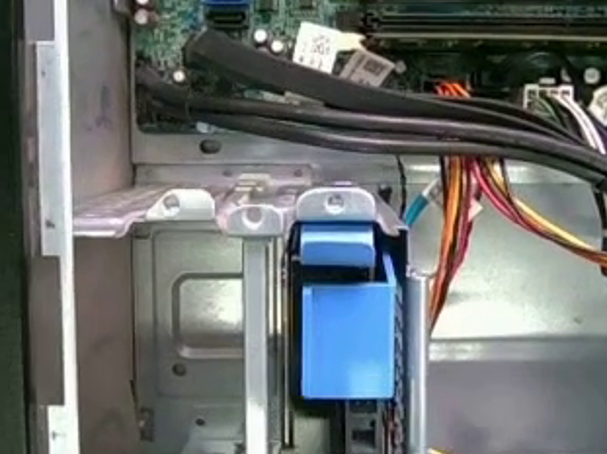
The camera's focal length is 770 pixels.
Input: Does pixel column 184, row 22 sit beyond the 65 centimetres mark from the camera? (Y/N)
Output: N
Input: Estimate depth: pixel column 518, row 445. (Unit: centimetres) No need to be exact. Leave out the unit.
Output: 34
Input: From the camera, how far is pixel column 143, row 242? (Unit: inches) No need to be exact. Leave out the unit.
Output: 13
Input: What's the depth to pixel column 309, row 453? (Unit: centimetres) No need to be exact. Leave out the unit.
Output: 18
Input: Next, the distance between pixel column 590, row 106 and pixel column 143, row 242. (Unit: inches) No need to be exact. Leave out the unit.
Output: 7
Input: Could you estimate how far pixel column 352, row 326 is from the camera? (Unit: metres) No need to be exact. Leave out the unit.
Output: 0.17
